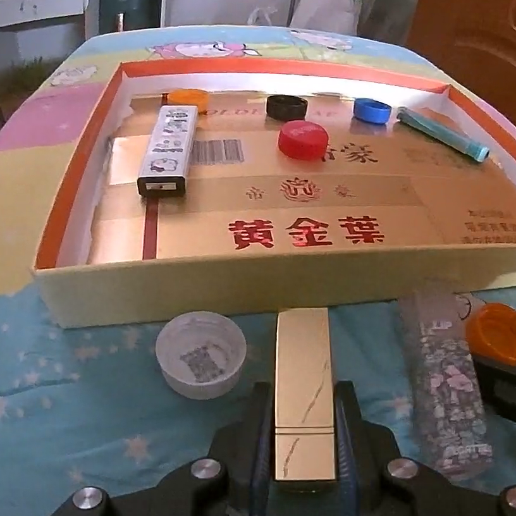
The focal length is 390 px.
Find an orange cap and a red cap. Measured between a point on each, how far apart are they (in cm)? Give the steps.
Orange cap: pixel (188, 95), depth ≈ 24.7 cm
Red cap: pixel (300, 138), depth ≈ 21.3 cm
Offset in the image plane ≈ 9.8 cm
Depth offset = 24.7 − 21.3 = 3.4 cm
Straight-line distance = √(offset in the image plane² + depth offset²) = √(9.8² + 3.4²) = 10.4 cm
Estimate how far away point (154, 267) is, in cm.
11.7
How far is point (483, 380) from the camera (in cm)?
13.5
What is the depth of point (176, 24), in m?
1.51
